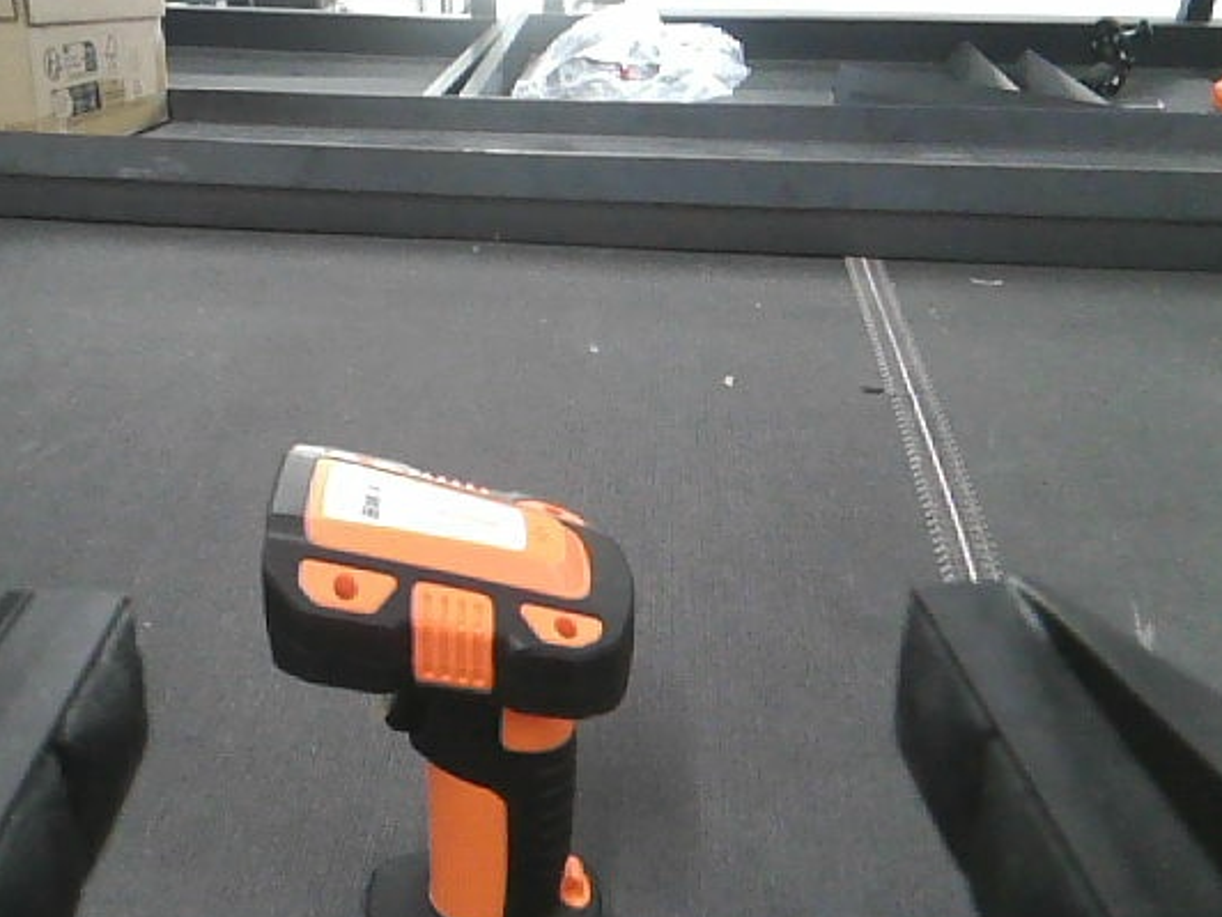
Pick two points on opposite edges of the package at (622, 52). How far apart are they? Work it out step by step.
Real span ≈ 28.2 cm
Edges: (545, 52), (740, 52)
Span in the image = 740 − 545 = 195 px
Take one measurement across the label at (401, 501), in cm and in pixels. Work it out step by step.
Real span ≈ 5.5 cm
Edges: (325, 488), (524, 523)
Span in the image = √((524 − 325)² + (523 − 488)²) = 202 px
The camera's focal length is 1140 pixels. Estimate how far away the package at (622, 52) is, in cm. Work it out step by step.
Distance = focal length × real span ÷ span in the image = 1140 × 28.2 ÷ 195 = 164.9 cm
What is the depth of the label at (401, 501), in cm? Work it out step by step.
Distance = focal length × real span ÷ span in the image = 1140 × 5.5 ÷ 202 = 31.0 cm
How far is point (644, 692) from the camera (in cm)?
48.5
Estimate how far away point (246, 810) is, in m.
0.43
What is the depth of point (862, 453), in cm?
64.4
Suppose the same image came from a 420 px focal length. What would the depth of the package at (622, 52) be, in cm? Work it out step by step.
Distance = focal length × real span ÷ span in the image = 420 × 28.2 ÷ 195 = 60.7 cm
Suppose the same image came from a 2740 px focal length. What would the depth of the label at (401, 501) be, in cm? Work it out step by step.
Distance = focal length × real span ÷ span in the image = 2740 × 5.5 ÷ 202 = 74.6 cm
